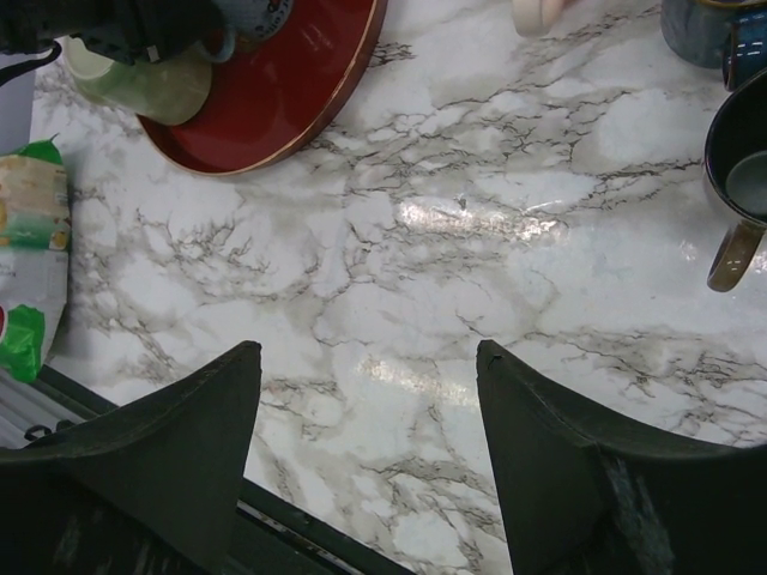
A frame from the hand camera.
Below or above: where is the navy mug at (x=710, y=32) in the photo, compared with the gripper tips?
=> above
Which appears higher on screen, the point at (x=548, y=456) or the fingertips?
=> the fingertips
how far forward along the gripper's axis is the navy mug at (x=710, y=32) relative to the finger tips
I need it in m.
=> 0.146 m
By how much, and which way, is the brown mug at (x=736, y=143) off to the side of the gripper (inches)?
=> right 6.9 in
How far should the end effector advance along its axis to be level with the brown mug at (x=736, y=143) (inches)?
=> 4.6 in
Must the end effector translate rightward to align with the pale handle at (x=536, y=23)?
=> yes
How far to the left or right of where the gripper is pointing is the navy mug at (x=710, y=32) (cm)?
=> right 15.6 cm
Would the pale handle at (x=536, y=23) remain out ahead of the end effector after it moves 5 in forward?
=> yes
